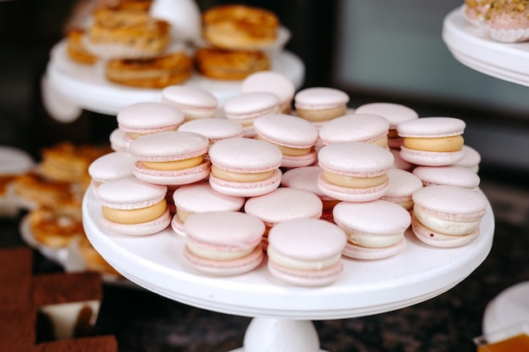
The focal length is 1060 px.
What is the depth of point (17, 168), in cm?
129.2
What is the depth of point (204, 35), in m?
1.062
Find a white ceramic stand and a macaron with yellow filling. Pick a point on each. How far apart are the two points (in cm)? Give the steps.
White ceramic stand: pixel (279, 296), depth ≈ 63.8 cm
Macaron with yellow filling: pixel (171, 158), depth ≈ 70.0 cm
Gap across the image ≈ 11.0 cm
Depth gap = 70.0 − 63.8 = 6.2 cm
Total distance = √(gap across the image² + depth gap²) = √(11.0² + 6.2²) = 12.6 cm
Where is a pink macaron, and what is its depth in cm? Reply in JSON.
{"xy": [223, 242], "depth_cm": 64.9}
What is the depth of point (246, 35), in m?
1.011
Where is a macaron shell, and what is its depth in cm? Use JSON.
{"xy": [225, 263], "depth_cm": 65.1}
